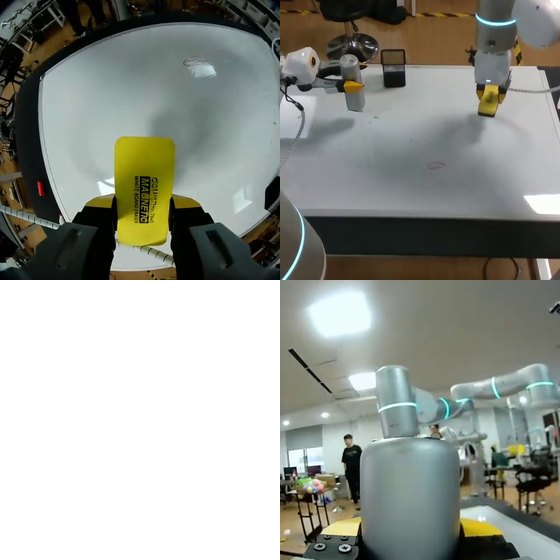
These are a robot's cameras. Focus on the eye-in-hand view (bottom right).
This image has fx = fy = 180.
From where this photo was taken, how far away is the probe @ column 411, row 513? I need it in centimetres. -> 6.5
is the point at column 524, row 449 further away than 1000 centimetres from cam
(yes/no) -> no
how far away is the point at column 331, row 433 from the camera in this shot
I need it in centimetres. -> 473.7
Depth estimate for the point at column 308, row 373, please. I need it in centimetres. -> 252.1
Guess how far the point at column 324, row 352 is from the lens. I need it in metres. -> 2.165
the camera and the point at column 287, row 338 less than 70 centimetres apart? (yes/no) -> no
